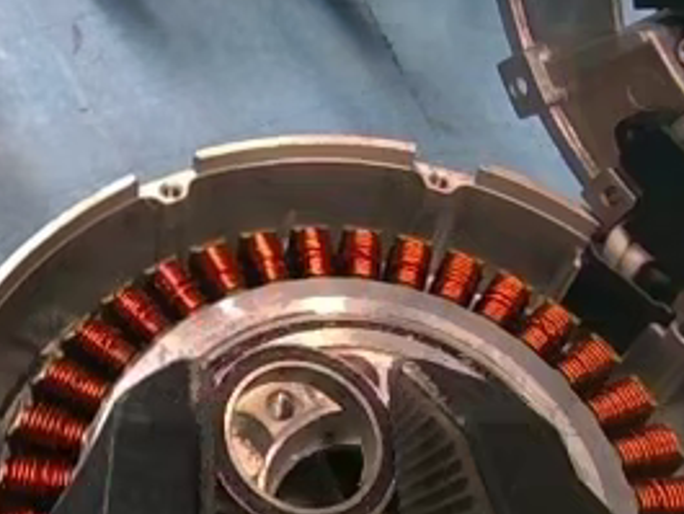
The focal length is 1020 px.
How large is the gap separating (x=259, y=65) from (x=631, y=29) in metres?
0.082

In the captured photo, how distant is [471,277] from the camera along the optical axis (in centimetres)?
13.2

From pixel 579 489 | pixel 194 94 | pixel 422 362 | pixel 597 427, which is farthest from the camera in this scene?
pixel 194 94

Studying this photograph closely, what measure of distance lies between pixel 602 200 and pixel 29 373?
0.233 ft

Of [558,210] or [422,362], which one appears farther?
[558,210]

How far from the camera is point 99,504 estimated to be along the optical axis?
0.240 ft

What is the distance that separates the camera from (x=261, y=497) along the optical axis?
10.1 centimetres

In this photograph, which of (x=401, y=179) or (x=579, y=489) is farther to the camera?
(x=401, y=179)

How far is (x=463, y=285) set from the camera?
0.429 ft

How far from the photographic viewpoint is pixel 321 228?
0.434ft

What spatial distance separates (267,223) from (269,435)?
3.5cm

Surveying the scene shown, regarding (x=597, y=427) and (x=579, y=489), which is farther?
(x=597, y=427)

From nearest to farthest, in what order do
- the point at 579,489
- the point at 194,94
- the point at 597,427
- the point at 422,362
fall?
the point at 579,489
the point at 422,362
the point at 597,427
the point at 194,94

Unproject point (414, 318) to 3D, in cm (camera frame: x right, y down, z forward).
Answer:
(0.8, 0.8, 12.5)

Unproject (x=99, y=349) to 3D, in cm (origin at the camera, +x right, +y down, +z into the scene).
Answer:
(-2.8, 1.1, 11.7)

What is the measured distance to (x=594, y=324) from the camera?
0.132 metres

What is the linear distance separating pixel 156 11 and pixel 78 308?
85 millimetres

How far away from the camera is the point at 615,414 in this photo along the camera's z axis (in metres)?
0.123

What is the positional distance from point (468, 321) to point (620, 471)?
2.4 centimetres

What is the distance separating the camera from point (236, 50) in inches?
7.33

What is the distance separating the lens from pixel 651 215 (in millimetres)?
122

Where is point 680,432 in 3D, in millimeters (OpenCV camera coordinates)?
(38, 20, 125)

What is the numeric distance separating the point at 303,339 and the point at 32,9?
100 mm
